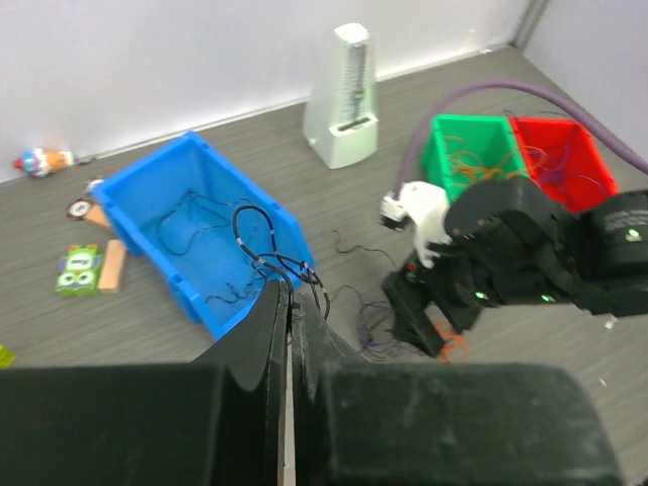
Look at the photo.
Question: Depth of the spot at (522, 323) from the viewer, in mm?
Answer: 586 mm

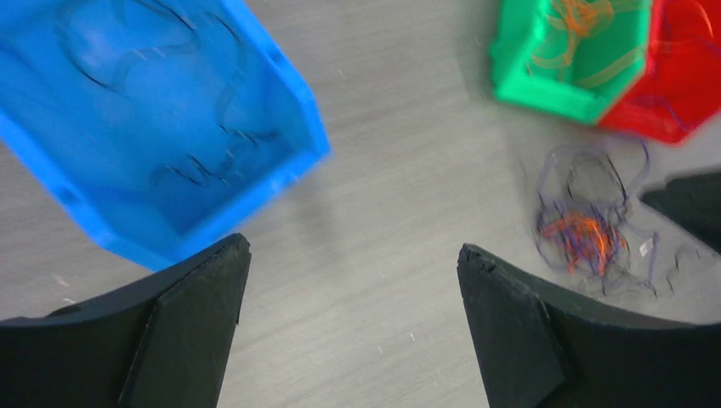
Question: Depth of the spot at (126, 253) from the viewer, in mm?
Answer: 217 mm

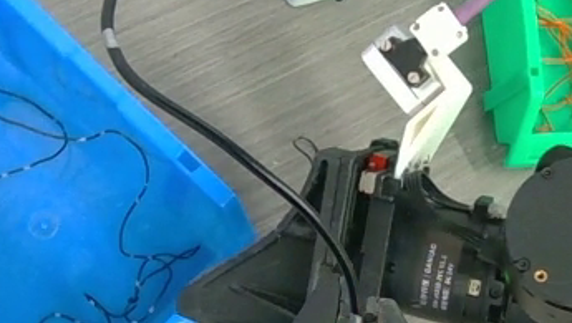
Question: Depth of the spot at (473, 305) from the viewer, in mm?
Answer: 302 mm

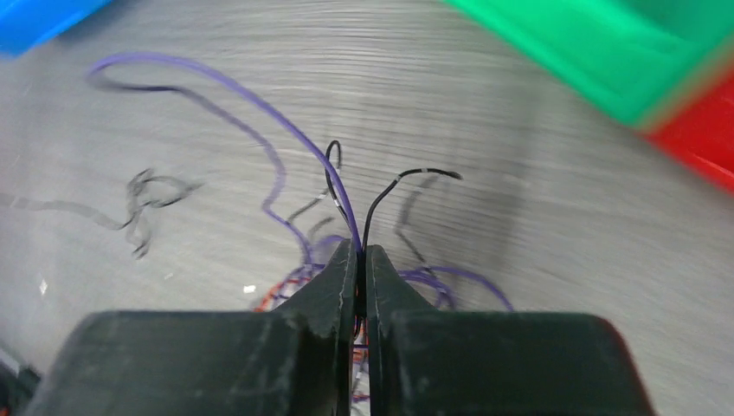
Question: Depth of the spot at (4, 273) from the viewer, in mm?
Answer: 399 mm

